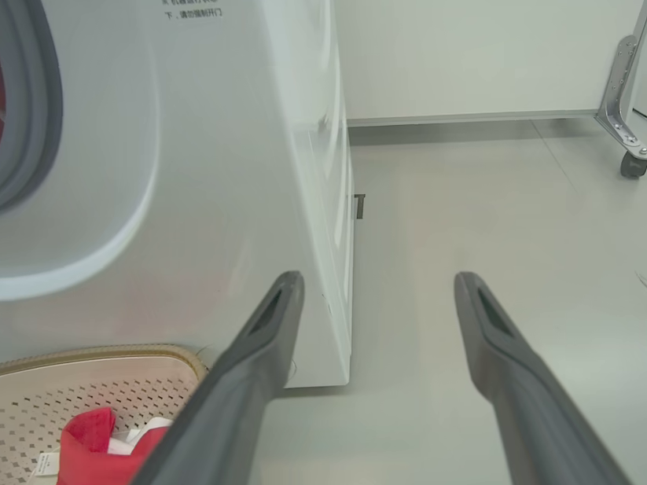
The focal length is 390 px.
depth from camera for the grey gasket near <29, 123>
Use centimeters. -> 23.6 centimetres
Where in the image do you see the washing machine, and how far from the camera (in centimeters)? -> <215, 162>, 23.0 centimetres
